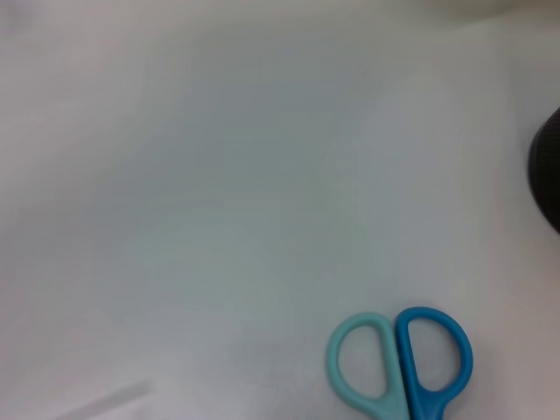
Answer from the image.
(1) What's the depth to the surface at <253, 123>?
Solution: 23.5 centimetres
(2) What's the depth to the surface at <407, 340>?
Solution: 19.6 centimetres
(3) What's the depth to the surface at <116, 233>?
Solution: 21.2 centimetres
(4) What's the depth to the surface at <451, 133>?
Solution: 23.9 centimetres
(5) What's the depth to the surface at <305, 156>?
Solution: 23.1 centimetres
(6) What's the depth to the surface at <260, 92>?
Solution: 24.2 centimetres
